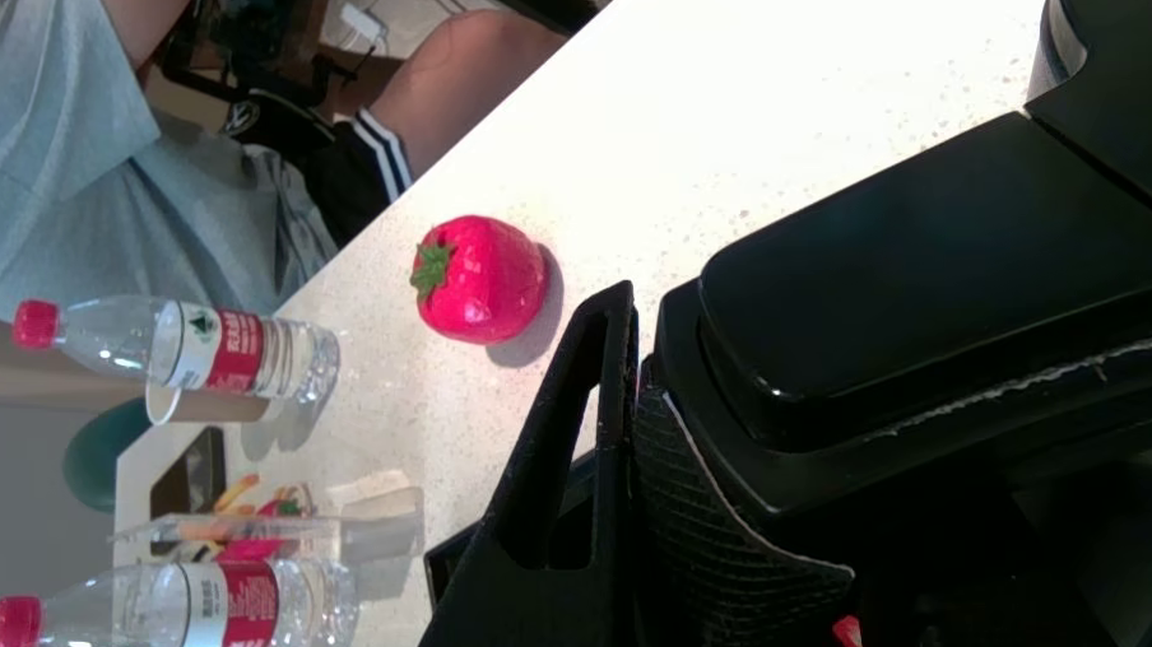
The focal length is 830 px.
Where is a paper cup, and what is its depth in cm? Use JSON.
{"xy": [175, 405], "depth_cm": 65.3}
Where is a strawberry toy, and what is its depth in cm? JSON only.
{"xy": [481, 261], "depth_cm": 45.5}
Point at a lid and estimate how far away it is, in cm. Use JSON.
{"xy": [15, 615], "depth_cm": 46.8}
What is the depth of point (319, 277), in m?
0.71
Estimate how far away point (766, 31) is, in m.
0.41
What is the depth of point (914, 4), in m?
0.36
